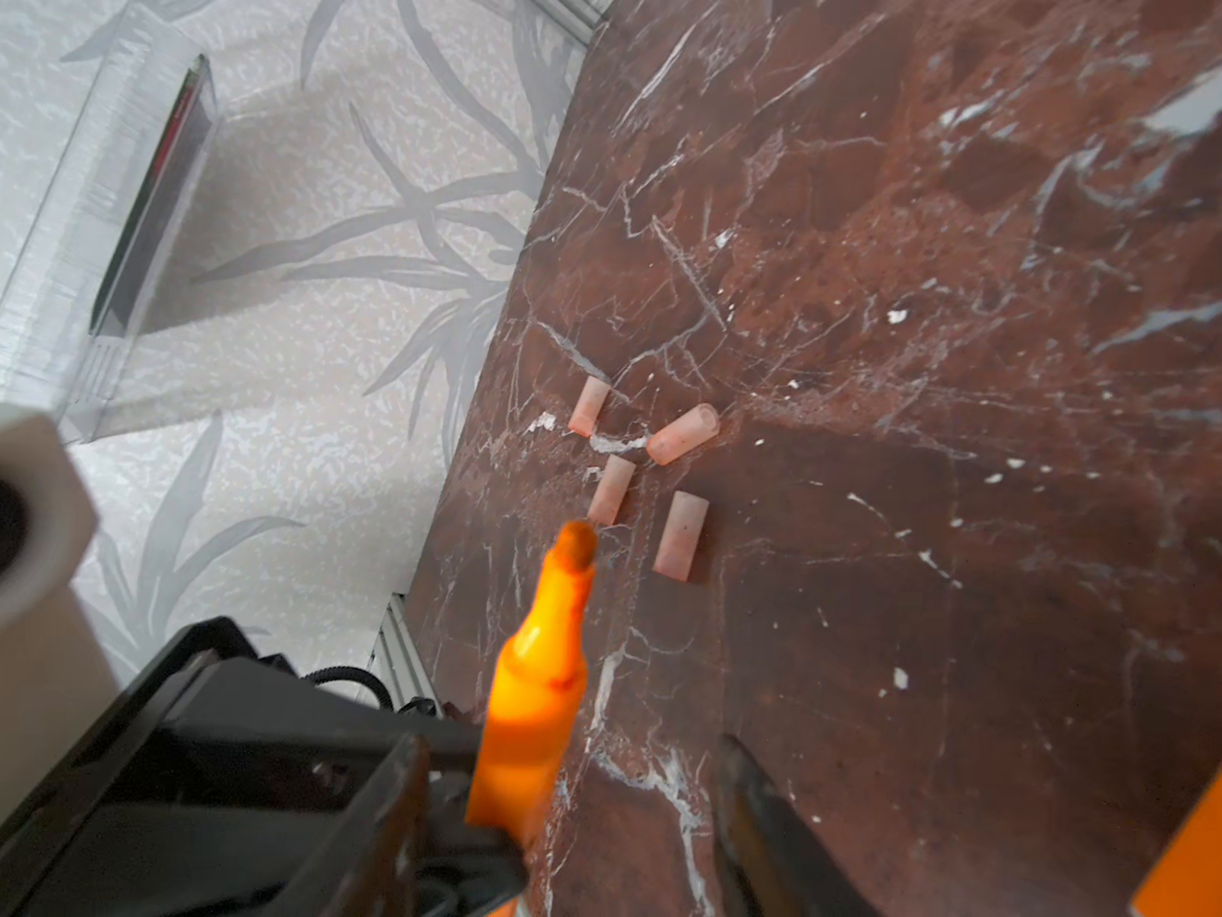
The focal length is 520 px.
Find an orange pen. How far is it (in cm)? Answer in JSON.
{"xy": [557, 663], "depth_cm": 8.6}
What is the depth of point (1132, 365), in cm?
12.7
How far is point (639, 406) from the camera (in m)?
0.307
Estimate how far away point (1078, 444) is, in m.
0.132
